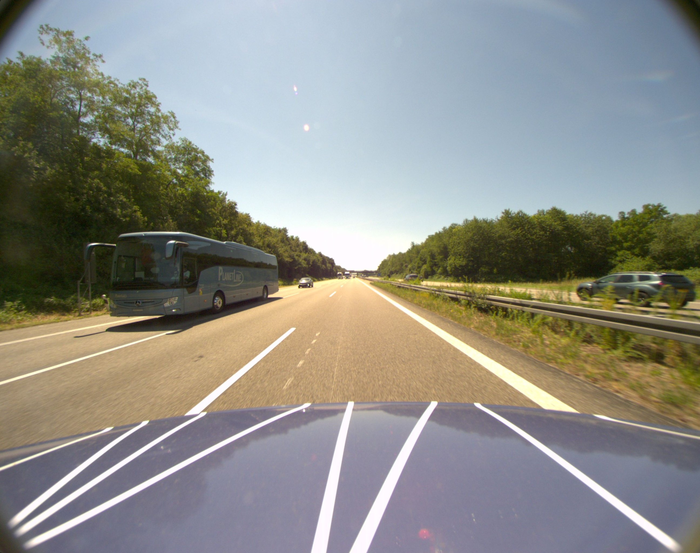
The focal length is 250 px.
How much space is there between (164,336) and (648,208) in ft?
263

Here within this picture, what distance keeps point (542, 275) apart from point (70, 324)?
73267mm

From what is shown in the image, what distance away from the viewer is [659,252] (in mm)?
47896

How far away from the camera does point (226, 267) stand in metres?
12.1

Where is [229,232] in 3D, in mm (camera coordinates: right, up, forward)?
(-20244, 7676, 40760)

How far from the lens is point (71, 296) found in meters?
14.4

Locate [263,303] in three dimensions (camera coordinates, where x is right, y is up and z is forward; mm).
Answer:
(-5823, -1620, 16361)

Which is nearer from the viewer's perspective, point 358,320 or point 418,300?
point 358,320

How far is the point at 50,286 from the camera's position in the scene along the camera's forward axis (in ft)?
45.8

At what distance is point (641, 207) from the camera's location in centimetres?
5180

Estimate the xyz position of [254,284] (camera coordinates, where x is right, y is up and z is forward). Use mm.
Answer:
(-6037, -344, 15334)

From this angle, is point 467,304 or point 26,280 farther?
point 26,280

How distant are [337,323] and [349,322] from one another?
41 centimetres

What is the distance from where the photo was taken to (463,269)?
62.1 m

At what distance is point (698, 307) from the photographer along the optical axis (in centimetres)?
928

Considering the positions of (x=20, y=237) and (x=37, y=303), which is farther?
(x=20, y=237)

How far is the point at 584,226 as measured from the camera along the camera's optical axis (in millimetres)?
59807

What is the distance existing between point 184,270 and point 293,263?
60.5m

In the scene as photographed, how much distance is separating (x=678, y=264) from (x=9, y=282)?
8117cm

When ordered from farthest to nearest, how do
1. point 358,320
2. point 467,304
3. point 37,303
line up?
point 37,303
point 467,304
point 358,320

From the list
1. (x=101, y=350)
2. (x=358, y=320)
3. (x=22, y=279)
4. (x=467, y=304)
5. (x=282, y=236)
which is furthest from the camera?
(x=282, y=236)

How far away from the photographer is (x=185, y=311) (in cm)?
906

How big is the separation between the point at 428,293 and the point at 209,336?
11692 millimetres
